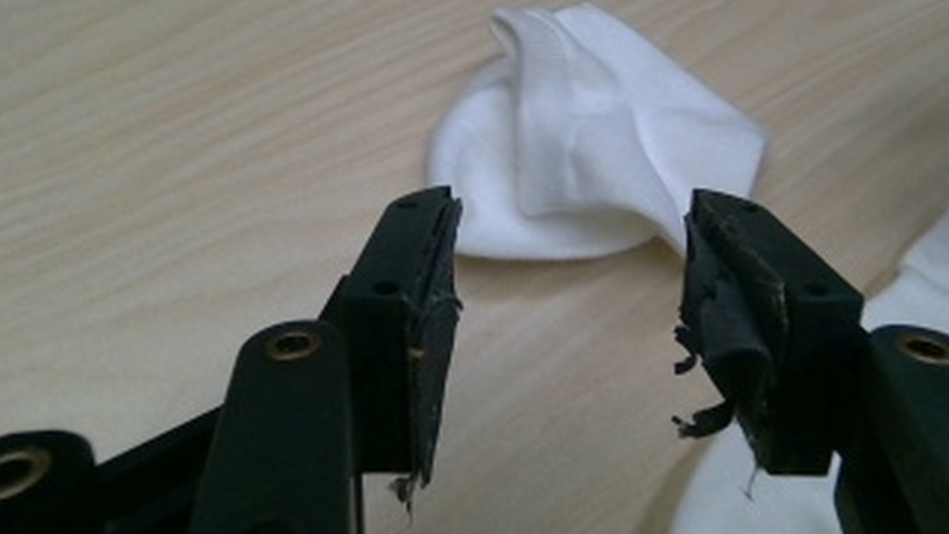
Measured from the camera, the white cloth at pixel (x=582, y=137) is 171 mm away.
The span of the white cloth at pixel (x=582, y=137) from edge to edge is 96 mm.
